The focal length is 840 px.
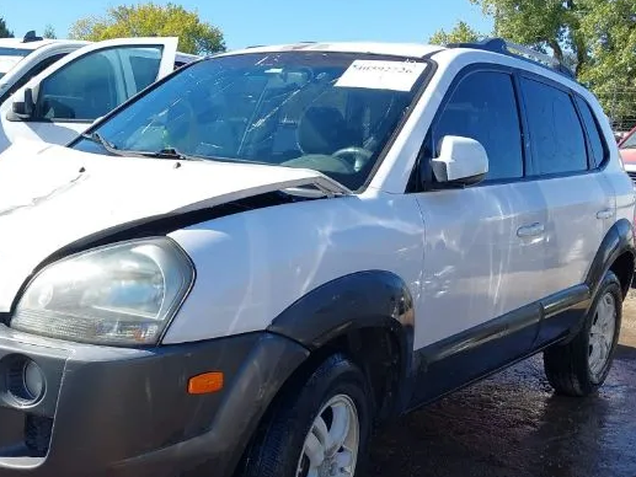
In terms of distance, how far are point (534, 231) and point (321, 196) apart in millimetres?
1563

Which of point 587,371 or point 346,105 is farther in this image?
point 587,371

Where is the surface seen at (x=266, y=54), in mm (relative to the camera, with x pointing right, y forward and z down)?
(-244, 3958, -852)

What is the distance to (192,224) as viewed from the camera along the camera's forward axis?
2428 millimetres

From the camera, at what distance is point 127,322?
85.7 inches

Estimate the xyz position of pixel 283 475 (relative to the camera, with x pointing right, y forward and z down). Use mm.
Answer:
(-100, 2423, 694)

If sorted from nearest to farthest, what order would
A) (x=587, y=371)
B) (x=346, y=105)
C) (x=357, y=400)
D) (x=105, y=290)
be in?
(x=105, y=290)
(x=357, y=400)
(x=346, y=105)
(x=587, y=371)

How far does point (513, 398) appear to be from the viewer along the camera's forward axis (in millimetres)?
5221

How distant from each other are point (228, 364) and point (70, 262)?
52cm

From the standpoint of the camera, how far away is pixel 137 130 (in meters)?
3.74

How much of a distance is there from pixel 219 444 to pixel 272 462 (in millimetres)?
220

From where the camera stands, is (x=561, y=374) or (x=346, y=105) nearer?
(x=346, y=105)

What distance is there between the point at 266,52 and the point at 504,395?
8.72 feet

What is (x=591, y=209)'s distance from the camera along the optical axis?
4733 mm

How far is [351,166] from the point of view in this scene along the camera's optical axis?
3.21 meters

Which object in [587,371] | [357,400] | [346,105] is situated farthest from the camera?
[587,371]

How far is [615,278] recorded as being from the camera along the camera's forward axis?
535 cm

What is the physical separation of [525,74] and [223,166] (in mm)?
2067

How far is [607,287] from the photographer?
5.21 meters

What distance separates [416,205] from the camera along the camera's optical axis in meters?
3.22

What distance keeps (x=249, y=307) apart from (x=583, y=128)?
335 cm

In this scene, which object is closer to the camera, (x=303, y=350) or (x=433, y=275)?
(x=303, y=350)

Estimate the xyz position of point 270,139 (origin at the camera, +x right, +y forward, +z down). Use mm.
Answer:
(-195, 3405, -397)
